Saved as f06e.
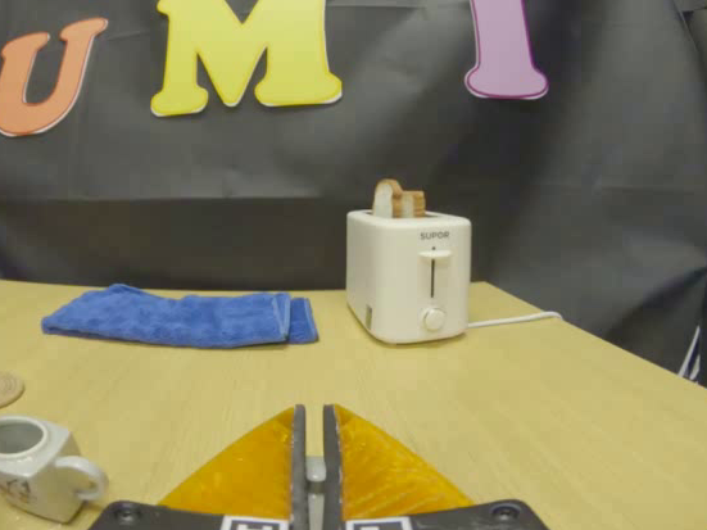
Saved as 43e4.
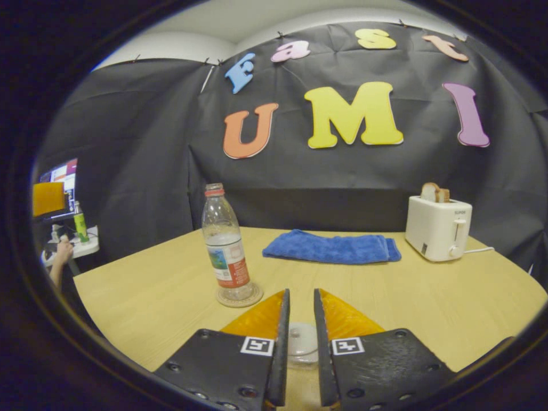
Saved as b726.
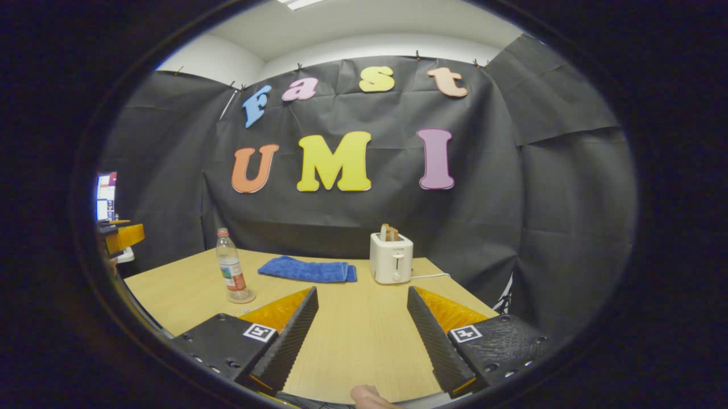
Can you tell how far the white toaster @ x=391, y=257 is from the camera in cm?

58.5 cm

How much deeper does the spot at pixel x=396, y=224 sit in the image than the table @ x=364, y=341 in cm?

50.1 cm

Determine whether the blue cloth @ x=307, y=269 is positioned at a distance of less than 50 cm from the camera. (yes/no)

no

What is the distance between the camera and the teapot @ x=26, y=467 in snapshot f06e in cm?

13.4 cm

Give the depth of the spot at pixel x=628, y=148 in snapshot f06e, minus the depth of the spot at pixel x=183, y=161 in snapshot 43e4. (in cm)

-32.1 cm

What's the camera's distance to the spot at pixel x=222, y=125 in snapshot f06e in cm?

69.6 cm

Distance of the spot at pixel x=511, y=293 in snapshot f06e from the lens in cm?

76.4 cm

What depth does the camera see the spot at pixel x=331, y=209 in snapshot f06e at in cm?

72.2 cm

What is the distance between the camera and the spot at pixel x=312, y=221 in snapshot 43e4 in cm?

77.6 cm

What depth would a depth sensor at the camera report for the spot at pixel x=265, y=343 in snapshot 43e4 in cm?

5.9 cm

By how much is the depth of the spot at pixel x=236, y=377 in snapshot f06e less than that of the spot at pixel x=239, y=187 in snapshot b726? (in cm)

50.8 cm

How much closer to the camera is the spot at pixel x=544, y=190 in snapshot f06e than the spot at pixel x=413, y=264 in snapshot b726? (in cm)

10.6 cm

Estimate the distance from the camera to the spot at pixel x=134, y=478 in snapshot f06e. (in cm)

21.9 cm

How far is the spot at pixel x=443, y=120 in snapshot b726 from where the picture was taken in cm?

68.1 cm

